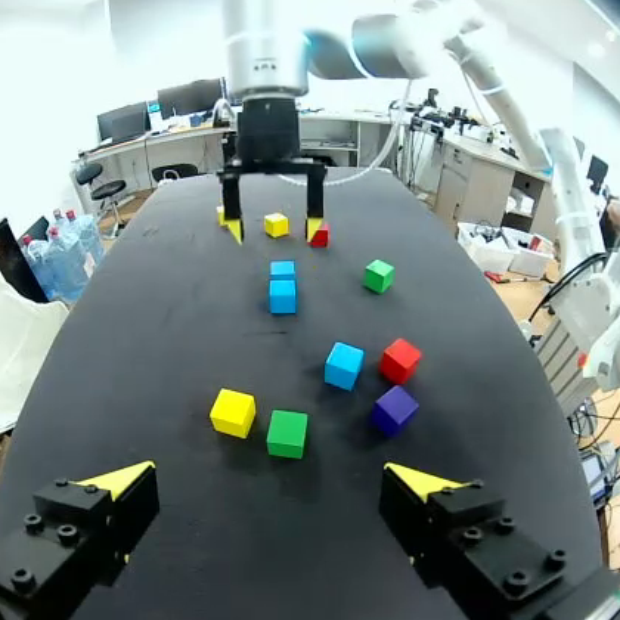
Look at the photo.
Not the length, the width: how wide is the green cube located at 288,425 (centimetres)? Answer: 2.9
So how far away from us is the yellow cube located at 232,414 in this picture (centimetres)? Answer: 26.0
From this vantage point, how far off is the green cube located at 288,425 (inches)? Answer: 9.9
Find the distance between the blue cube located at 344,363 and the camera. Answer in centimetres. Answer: 28.7
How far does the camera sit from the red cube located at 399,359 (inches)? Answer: 11.2
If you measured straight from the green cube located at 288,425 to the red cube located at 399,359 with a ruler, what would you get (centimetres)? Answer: 12.9
